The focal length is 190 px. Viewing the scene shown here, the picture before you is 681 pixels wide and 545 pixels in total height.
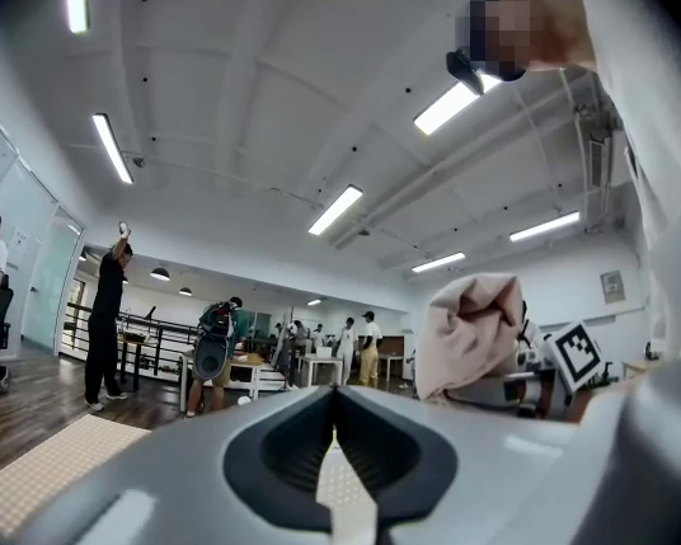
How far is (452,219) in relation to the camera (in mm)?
3224

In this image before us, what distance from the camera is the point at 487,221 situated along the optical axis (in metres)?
3.06

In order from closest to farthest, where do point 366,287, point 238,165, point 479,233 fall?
point 238,165
point 479,233
point 366,287

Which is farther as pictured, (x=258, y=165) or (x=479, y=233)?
(x=479, y=233)

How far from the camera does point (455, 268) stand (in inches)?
173.78

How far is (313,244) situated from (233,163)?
2201 mm

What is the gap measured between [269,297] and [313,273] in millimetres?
2217

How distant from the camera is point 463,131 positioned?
1.85 metres

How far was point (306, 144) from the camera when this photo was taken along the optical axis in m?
2.39

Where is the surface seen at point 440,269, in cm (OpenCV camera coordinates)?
(266.8, -9.6, 487.0)

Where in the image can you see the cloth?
(468, 334)

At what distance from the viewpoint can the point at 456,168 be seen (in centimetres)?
223.1

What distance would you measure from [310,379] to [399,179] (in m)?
3.59

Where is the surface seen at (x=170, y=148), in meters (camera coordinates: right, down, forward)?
(-2.568, -2.013, 2.082)

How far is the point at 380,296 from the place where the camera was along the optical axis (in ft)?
15.60

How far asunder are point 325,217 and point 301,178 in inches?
37.38

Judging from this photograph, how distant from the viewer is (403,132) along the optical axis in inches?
80.58

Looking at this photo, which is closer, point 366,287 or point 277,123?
point 277,123
